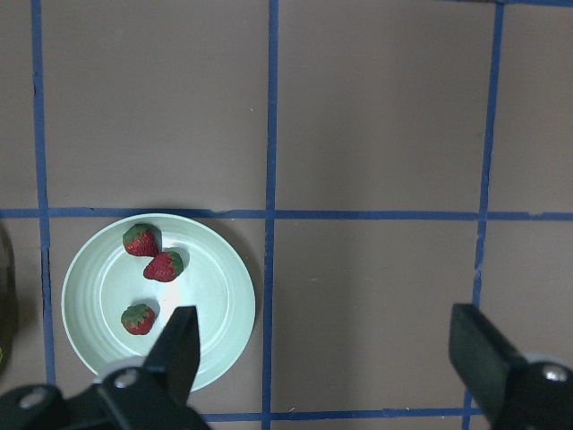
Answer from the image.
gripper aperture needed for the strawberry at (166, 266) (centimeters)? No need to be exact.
3
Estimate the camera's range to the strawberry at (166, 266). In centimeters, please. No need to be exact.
43
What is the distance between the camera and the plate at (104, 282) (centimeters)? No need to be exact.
45
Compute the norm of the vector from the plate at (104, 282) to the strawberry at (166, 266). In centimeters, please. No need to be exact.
8
